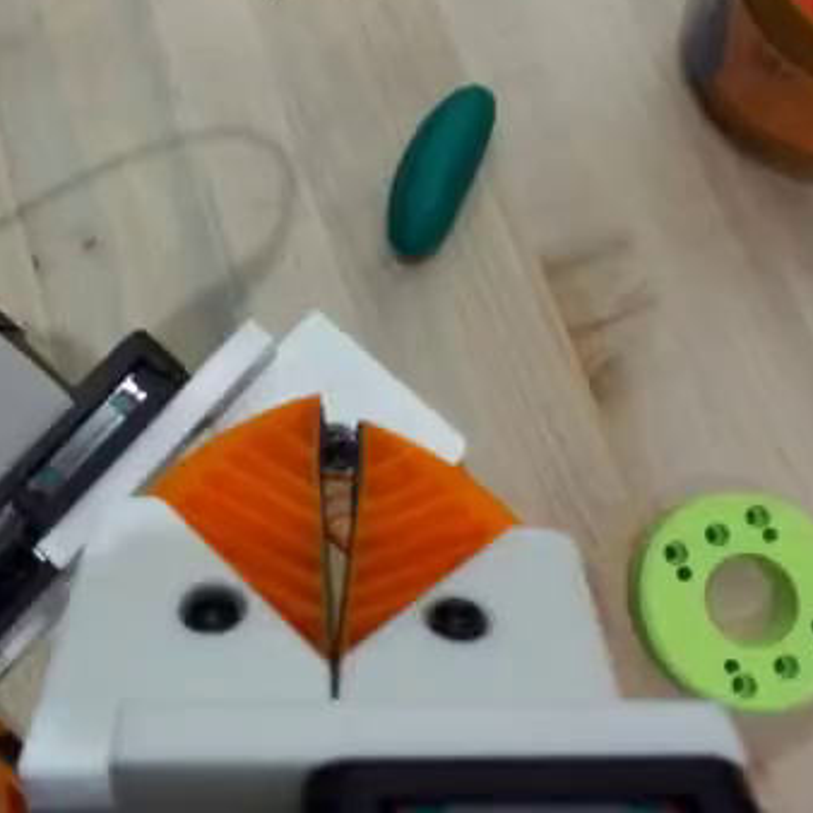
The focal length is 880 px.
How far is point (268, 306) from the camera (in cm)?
41.4
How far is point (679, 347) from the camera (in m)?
0.407
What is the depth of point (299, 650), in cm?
12.1
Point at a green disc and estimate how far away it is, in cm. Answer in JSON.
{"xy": [773, 672], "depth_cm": 35.8}
